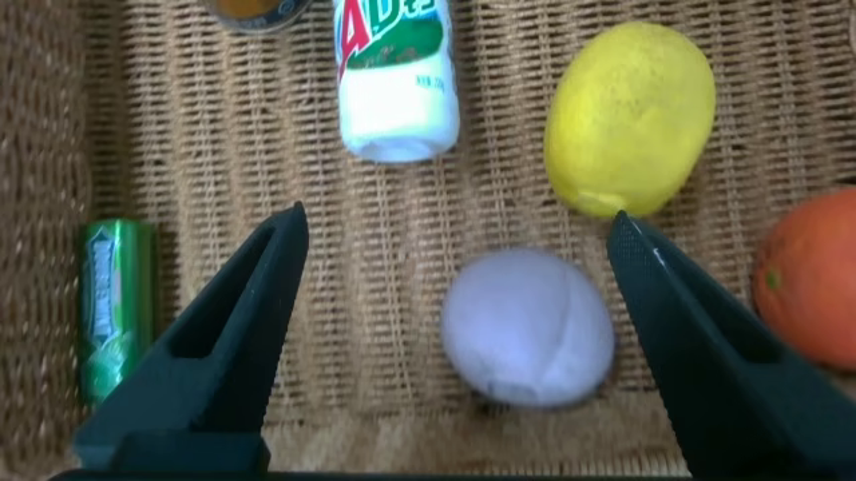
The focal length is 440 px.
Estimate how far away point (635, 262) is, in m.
0.112
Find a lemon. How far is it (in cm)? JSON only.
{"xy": [630, 116], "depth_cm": 15.7}
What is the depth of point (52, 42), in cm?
20.0
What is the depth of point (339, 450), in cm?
17.6
